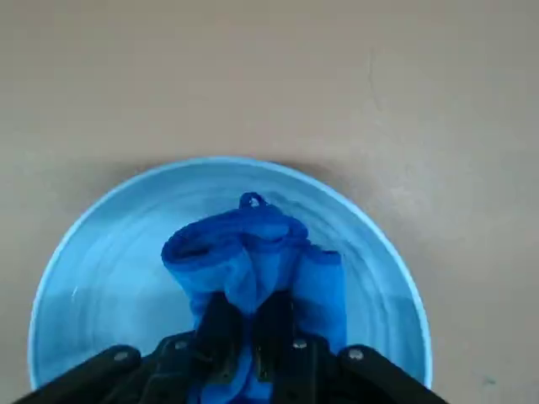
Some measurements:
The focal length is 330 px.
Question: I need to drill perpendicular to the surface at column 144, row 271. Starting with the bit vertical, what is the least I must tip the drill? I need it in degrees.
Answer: 2

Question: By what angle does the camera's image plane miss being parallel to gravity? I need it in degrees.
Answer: 85

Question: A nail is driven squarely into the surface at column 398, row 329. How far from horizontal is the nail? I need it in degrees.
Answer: 53

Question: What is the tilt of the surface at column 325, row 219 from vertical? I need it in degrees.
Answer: 56

